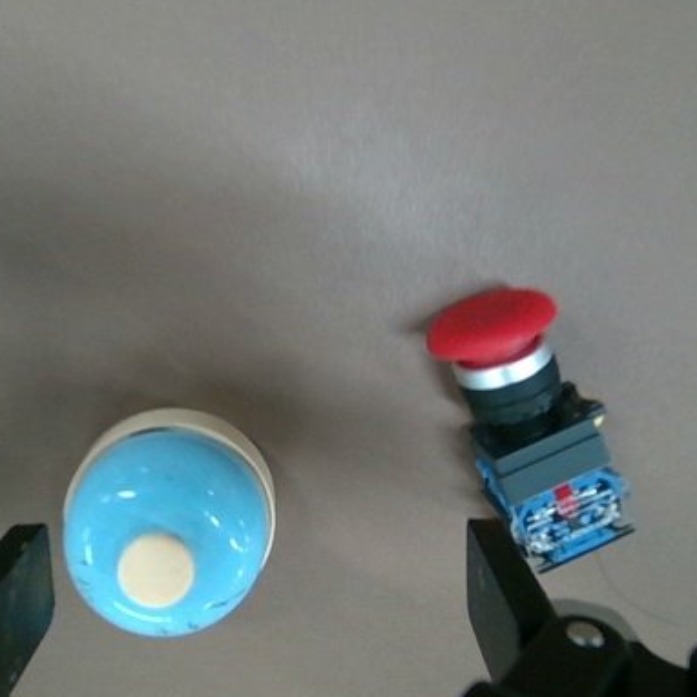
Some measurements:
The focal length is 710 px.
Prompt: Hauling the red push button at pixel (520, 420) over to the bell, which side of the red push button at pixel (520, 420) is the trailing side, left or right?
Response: right

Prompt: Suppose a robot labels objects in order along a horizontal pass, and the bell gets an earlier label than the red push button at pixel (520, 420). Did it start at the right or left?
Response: left

